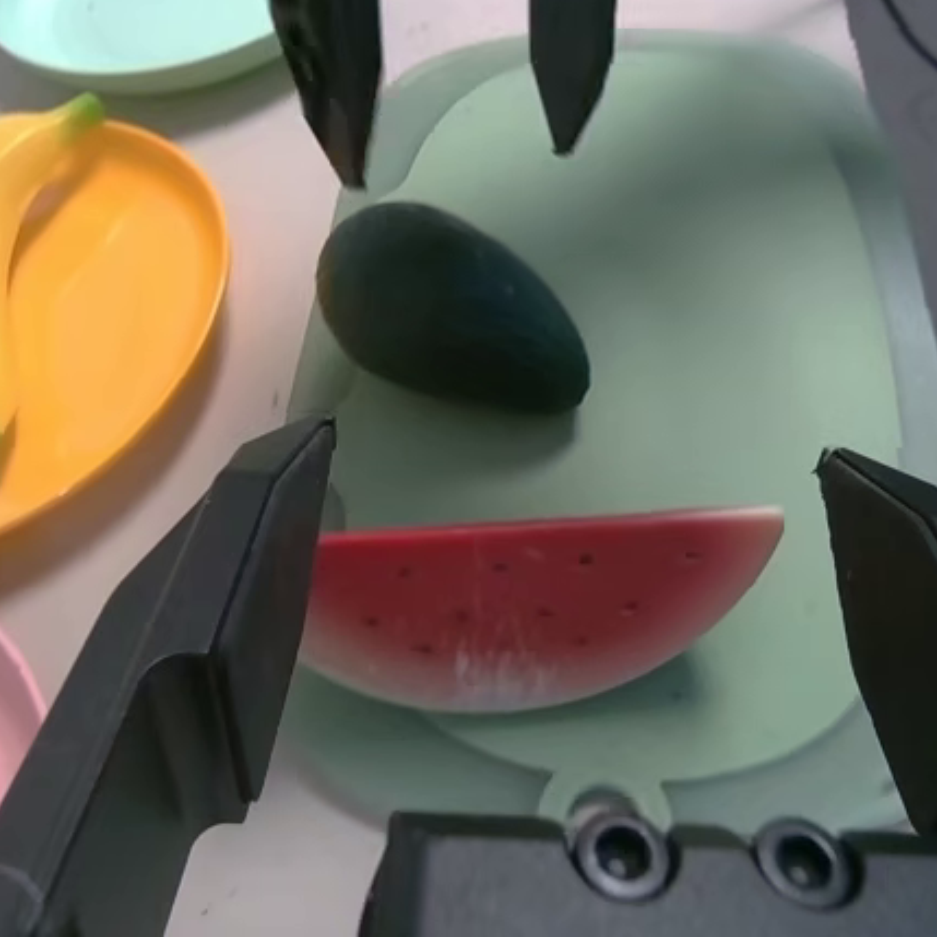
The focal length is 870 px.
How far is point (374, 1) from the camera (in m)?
0.18
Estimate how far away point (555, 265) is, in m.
0.28
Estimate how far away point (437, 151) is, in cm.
32.1
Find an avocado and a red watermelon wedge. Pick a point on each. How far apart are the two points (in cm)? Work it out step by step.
Avocado: pixel (429, 302), depth ≈ 22.5 cm
Red watermelon wedge: pixel (492, 614), depth ≈ 17.9 cm
Difference across the image ≈ 7.3 cm
Depth difference = 22.5 − 17.9 = 4.6 cm
Distance = √(difference across the image² + depth difference²) = √(7.3² + 4.6²) = 8.6 cm
